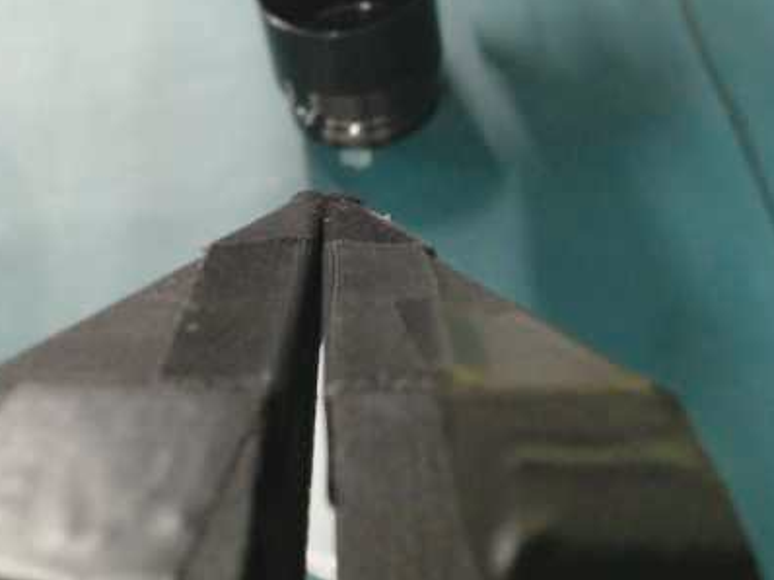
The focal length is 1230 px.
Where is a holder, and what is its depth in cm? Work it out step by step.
Position in the image: (351, 32)
Edges: (269, 45), (439, 26)
Size in the image = sqrt((439 - 269)**2 + (45 - 26)**2) = 171 px
Actual size ~ 6.8 cm
Distance = focal length * actual size / size in the image = 1230 * 6.8 / 171 = 48.9 cm
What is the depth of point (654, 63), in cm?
52.7
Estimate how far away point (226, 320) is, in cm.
8.2
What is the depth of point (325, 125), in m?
0.506
